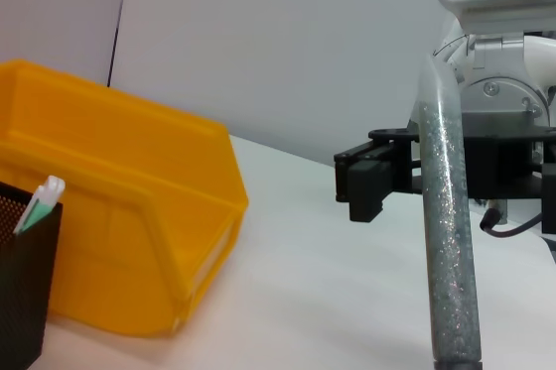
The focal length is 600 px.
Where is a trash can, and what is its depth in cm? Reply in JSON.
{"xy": [110, 212], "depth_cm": 36.8}
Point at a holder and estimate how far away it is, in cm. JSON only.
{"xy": [20, 292], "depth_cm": 32.3}
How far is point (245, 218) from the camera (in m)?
0.602
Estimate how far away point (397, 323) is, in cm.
50.6
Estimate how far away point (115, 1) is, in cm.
77.5
